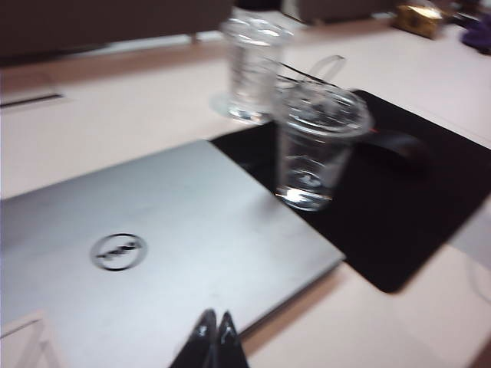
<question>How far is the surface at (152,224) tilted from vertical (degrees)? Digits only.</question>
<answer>89</answer>
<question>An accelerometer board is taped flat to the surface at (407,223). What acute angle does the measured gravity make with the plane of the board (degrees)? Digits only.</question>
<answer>89</answer>
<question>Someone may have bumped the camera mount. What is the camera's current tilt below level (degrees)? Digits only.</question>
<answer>39</answer>
